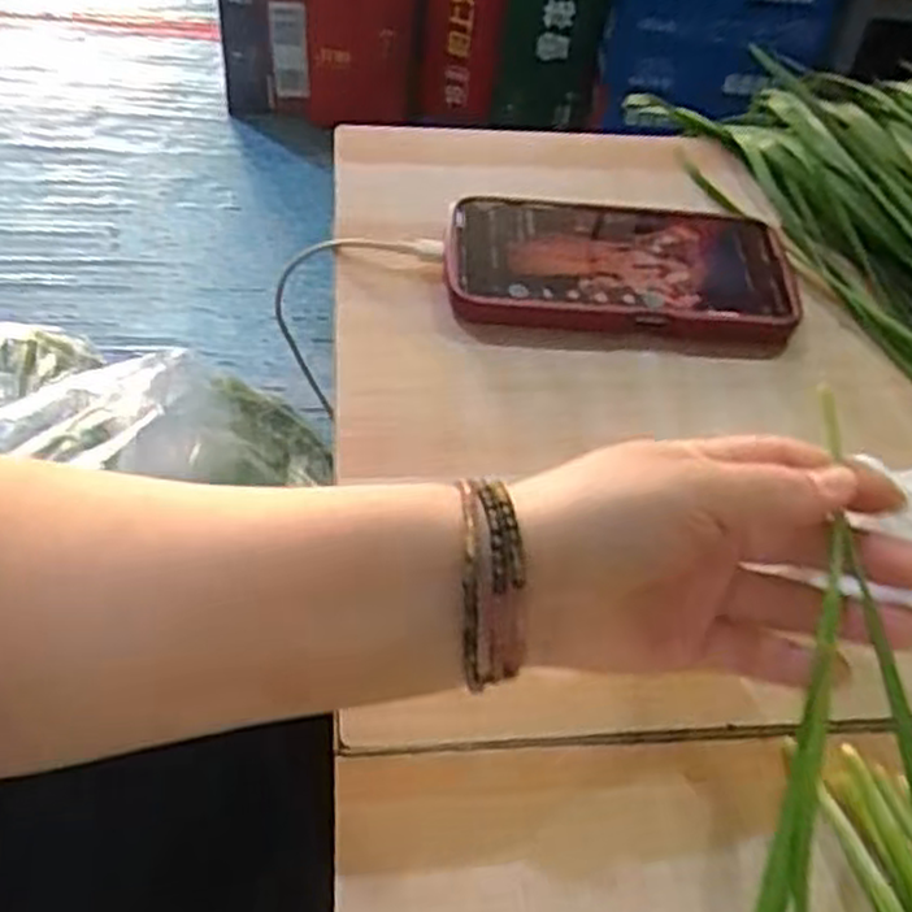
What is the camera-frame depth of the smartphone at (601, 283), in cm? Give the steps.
Opposite edges: (442, 256), (797, 286)
Physical size parallel to the image plane ~ 16.6 cm
Size in pixels = sqrt((797 - 442)**2 + (286 - 256)**2) = 356 px
Focal length ~ 940 px
Distance from the camera = focal length * physical size / size in pixels = 940 * 16.6 / 356 = 43.8 cm
